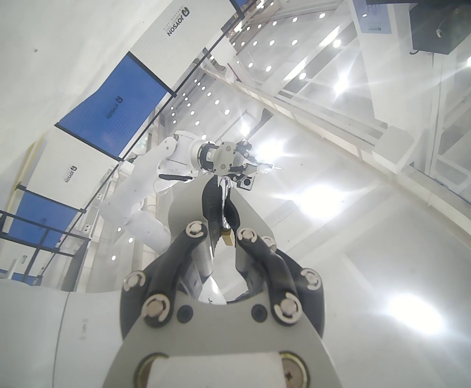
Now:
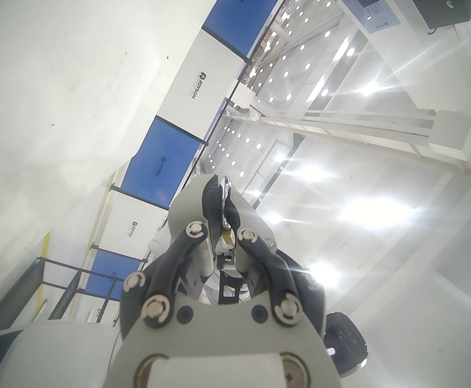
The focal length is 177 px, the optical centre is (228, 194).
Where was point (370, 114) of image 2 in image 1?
[335, 111]
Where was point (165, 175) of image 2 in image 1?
[118, 119]
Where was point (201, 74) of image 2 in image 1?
[184, 9]
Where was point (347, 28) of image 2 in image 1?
[341, 17]
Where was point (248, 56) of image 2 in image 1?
[242, 9]
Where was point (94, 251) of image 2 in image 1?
[20, 192]
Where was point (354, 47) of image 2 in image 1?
[341, 39]
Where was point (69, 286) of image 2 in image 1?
out of view
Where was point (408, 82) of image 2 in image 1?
[375, 91]
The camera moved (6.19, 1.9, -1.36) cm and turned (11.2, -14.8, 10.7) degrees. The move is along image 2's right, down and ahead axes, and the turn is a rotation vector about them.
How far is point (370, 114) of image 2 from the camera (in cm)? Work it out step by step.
In image 1: (335, 111)
Lens distortion: too large to triangulate
Estimated depth ≈ 411.4 cm
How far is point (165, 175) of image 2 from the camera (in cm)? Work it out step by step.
In image 1: (118, 119)
Lens distortion: small
Corrected for the turn = (118, 119) rotated by (-11.2, 14.8, -10.7) degrees = (170, 177)
Disparity in x = 170 − 165 = 5 px, too small to triangulate
Estimated depth ≈ 336.2 cm
